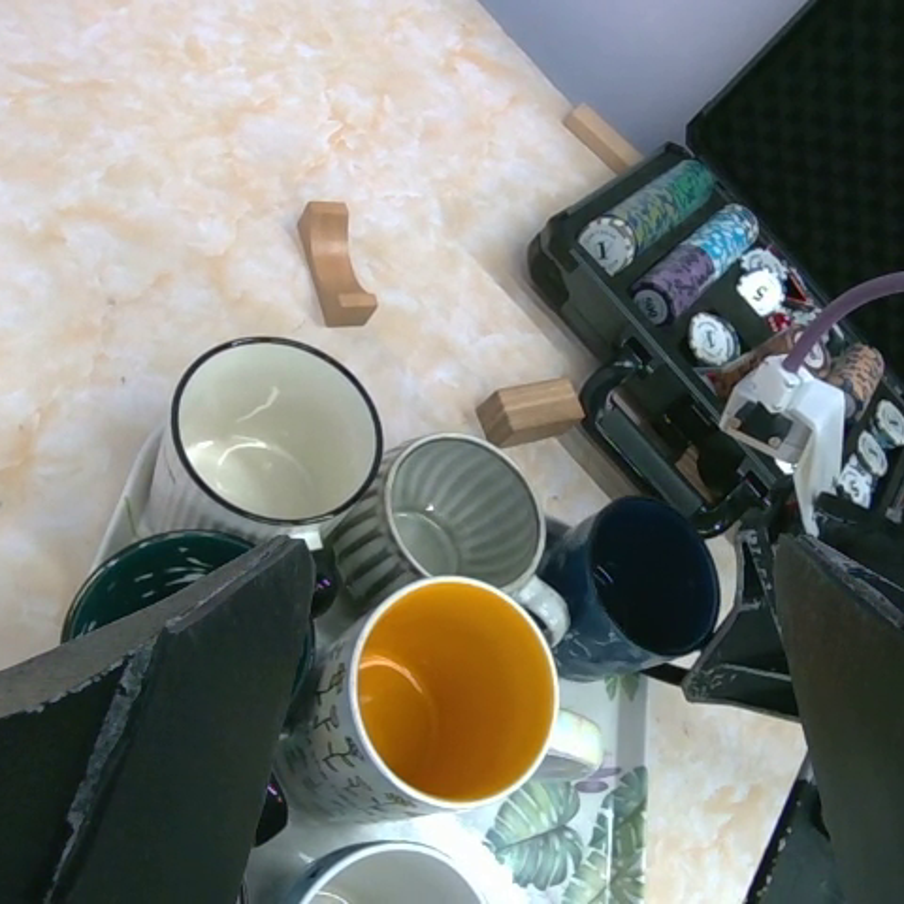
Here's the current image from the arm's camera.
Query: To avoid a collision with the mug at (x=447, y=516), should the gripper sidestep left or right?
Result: Right.
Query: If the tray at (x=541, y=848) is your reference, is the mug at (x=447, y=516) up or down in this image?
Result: Up.
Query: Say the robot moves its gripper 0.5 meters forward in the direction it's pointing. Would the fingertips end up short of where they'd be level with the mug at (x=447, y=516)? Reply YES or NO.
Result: NO.
